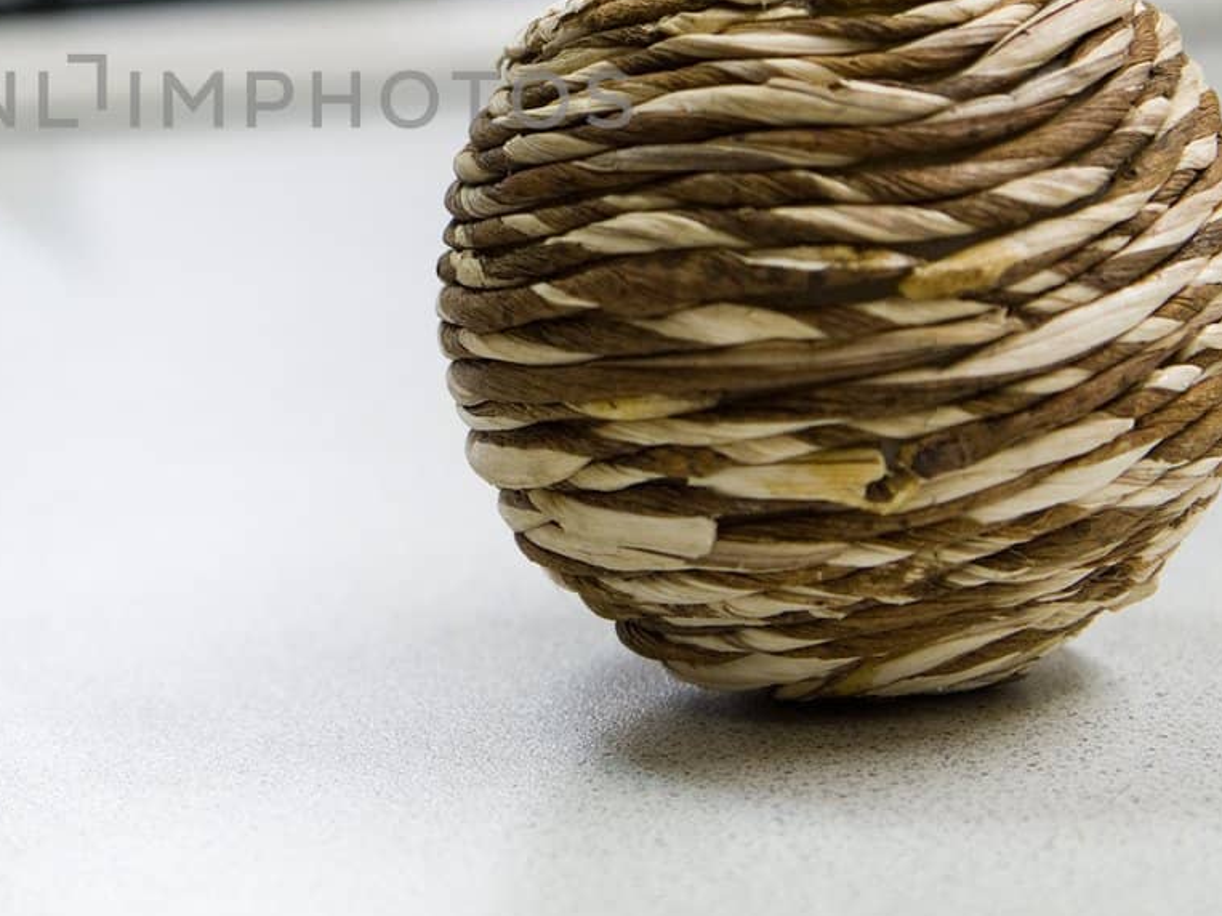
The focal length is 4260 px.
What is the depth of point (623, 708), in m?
0.478
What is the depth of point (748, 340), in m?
0.424
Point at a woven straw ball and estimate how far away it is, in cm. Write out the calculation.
Location: (856, 292)
Edges: (495, 484), (1217, 100)
Size in pixels = √((1217 - 495)² + (484 - 100)²) = 818 px
Physical size ≈ 8.3 cm
Distance = focal length · physical size / size in pixels = 4260 · 8.3 / 818 = 43.2 cm
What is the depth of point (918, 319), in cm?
42.1
